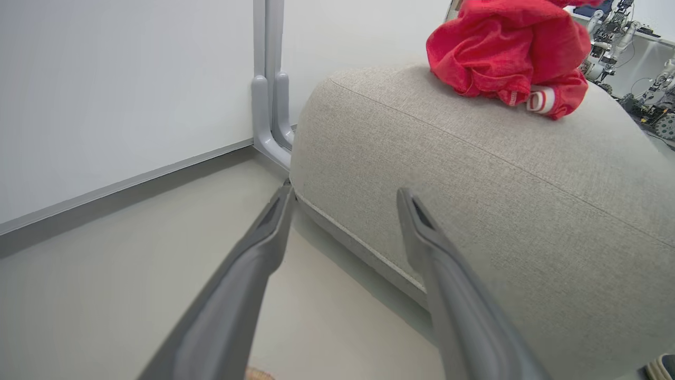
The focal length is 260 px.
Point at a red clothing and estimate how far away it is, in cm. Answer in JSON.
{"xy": [506, 53], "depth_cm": 29.7}
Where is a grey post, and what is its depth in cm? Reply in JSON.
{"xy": [269, 95], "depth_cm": 64.2}
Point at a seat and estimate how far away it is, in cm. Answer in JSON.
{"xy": [501, 185], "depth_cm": 27.5}
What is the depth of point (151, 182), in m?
0.585
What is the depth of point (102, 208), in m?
0.506
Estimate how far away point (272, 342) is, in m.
0.384
